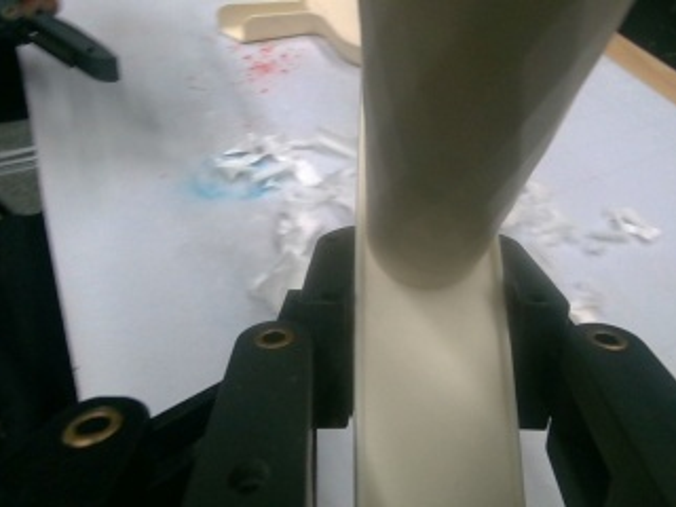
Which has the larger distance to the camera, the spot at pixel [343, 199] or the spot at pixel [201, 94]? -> spot at pixel [201, 94]
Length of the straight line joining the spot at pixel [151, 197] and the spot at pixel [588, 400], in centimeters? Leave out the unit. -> 27.6
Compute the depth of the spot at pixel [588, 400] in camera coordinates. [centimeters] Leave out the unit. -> 6.1
